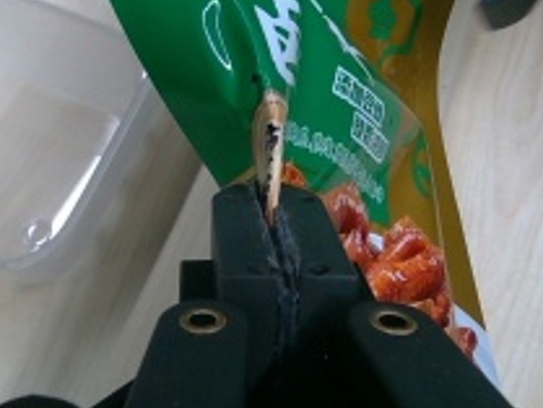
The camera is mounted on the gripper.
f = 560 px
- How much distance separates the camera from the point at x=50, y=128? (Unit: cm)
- 23.9 centimetres
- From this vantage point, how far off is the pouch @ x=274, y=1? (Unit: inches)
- 4.7 inches
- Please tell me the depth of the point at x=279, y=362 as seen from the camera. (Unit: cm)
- 8.2 centimetres
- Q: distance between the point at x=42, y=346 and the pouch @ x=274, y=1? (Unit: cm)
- 15.8 centimetres
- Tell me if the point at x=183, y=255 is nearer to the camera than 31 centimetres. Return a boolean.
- True
